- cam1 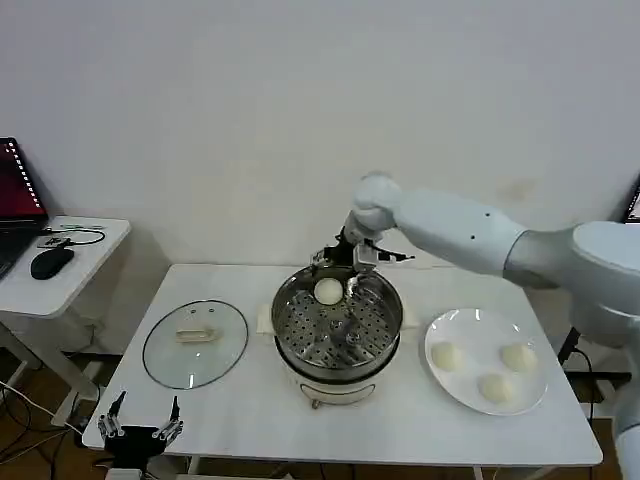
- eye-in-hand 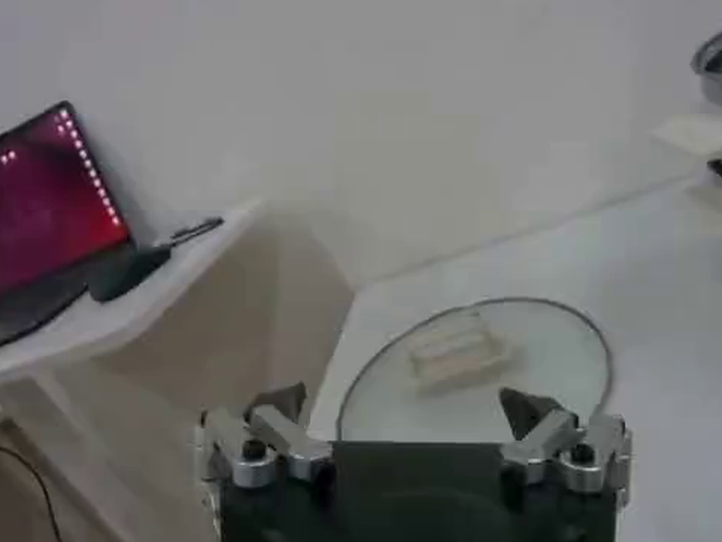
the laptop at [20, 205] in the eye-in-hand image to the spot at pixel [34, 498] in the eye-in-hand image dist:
0.750 metres.
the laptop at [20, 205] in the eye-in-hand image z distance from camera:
0.897 metres.
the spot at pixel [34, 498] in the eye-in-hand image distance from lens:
1.209 metres.
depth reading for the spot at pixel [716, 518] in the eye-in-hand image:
0.300 metres.
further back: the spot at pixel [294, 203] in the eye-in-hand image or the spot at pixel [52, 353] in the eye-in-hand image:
The spot at pixel [294, 203] in the eye-in-hand image.
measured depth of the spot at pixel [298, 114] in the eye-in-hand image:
0.754 metres.
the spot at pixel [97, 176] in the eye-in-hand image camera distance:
0.848 metres.
